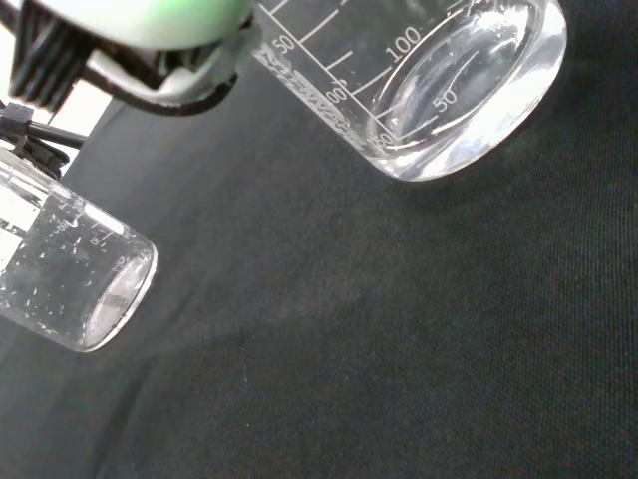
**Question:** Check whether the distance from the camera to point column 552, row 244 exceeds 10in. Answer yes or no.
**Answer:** No.

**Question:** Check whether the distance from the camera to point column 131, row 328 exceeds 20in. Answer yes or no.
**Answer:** No.

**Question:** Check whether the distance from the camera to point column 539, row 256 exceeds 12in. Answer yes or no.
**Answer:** No.

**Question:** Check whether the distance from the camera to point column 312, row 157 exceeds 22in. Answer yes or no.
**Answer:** No.

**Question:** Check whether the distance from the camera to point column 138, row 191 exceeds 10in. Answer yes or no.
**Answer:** Yes.

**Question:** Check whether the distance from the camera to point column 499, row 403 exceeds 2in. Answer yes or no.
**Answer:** Yes.

